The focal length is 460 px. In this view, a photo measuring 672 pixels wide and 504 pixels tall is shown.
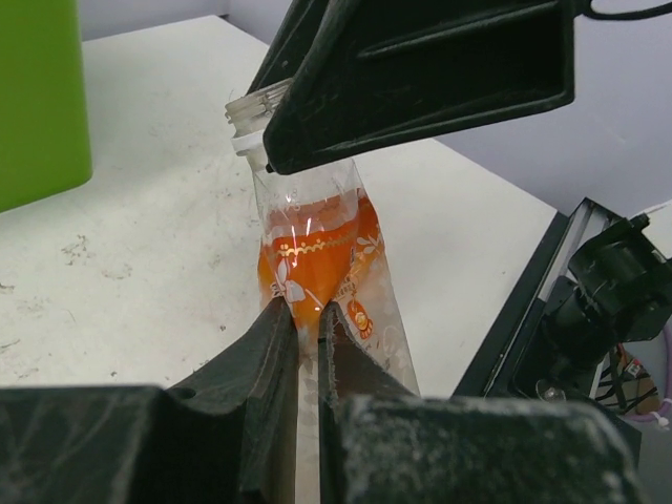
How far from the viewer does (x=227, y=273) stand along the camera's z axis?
442 mm

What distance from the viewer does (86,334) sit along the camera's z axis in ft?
1.192

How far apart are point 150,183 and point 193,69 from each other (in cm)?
27.5

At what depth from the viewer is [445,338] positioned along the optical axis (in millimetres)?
453

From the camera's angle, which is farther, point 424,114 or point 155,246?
point 155,246

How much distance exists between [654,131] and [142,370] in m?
0.673

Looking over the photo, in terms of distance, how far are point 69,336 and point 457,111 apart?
0.356 m

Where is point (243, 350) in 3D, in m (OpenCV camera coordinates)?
(-0.020, 0.021, 0.098)

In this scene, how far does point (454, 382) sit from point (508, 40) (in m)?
0.356

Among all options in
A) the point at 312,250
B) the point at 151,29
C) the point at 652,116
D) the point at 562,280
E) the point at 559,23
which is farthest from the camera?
the point at 151,29

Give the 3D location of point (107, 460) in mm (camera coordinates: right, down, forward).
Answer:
(-16, 14, 30)

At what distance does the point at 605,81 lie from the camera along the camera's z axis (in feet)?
1.988

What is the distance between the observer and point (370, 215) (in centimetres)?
16.7

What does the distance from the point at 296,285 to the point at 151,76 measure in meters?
0.633

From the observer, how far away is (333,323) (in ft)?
0.386

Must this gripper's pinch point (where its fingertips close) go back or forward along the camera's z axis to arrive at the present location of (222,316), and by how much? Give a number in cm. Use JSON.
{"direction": "forward", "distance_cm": 25.8}

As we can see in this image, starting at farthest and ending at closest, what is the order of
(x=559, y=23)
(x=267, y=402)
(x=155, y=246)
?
(x=155, y=246) > (x=559, y=23) > (x=267, y=402)

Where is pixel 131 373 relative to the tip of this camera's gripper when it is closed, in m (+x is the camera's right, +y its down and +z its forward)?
(-0.152, 0.077, 0.202)

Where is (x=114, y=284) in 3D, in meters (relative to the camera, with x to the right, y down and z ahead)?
(-0.199, 0.029, 0.402)

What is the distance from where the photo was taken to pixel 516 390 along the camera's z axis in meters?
0.425

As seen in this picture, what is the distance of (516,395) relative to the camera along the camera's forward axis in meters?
0.423

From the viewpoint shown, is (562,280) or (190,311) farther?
(562,280)

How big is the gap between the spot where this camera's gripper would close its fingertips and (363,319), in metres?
0.029

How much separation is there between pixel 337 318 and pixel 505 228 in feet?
1.761

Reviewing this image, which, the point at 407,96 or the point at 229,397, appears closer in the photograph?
the point at 229,397

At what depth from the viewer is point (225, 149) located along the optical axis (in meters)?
0.573

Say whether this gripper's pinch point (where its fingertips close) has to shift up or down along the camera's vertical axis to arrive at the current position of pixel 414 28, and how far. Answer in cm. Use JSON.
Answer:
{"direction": "up", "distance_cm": 7.5}
